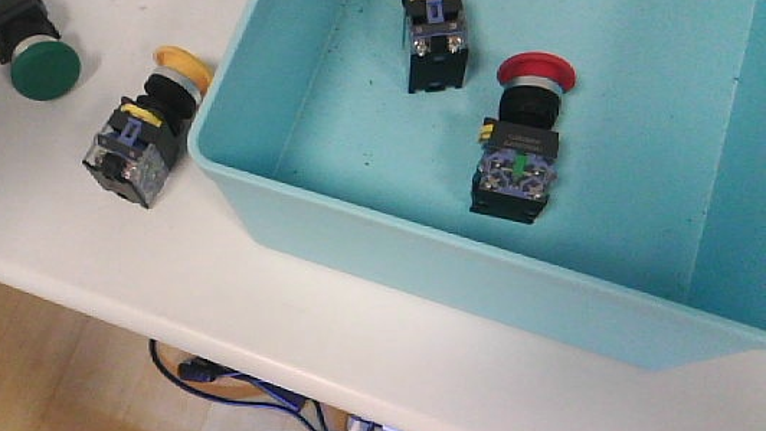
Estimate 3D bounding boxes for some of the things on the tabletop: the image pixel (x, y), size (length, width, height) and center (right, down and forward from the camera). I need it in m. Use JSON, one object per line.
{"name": "green push button switch", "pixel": [48, 69], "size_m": [0.036, 0.013, 0.033], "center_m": [-0.185, -0.077, 0.390]}

